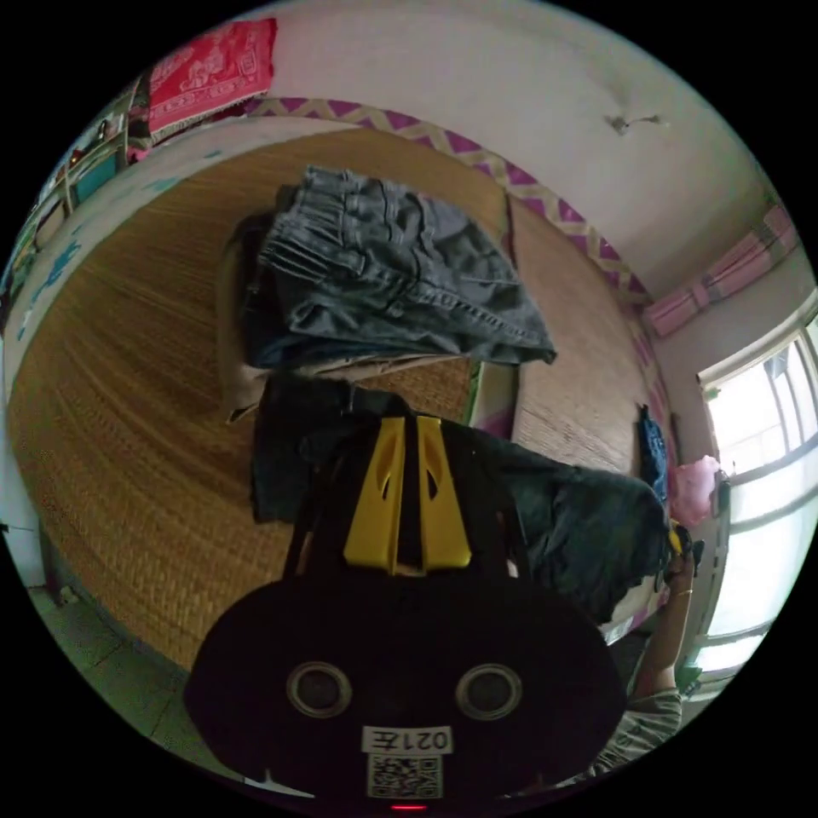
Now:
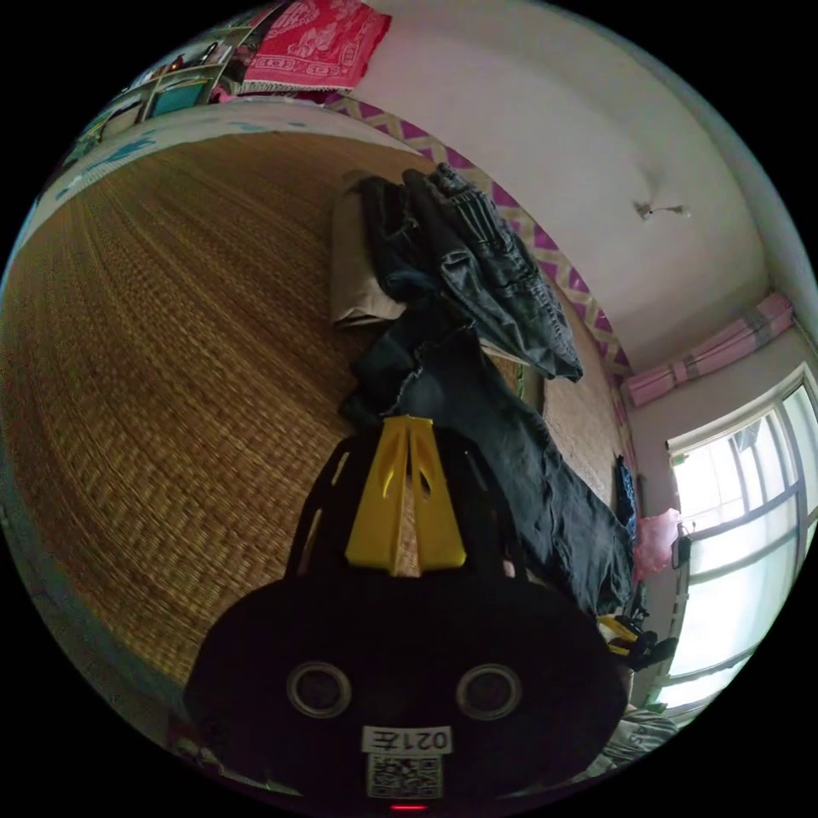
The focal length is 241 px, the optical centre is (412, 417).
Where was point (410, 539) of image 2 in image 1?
hidden
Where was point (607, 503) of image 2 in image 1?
[626, 470]
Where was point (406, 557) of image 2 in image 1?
hidden
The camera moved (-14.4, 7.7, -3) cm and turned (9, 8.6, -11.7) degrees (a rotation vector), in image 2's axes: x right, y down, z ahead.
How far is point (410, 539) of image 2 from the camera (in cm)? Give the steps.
In image 1: hidden, so can't triangulate
Estimated depth ≈ 19.7 cm
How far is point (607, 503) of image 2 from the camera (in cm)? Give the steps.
In image 1: (626, 470)
Lens distortion: too large to triangulate
Estimated depth ≈ 59.8 cm
